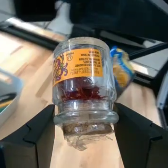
[request] 2 centimetres wide hole, the jar near (83, 81) pass or not
A: Yes B: No
[reply] B: No
[request] Give me the longest visible dimension of the jar near (83, 81).
A: 10.5 centimetres B: 2.7 centimetres C: 6.6 centimetres D: 4.2 centimetres
[reply] C: 6.6 centimetres
[request] The tray near (5, 84) or the jar near (83, 81): which one is farther away from the camera?
A: the jar B: the tray
[reply] B: the tray
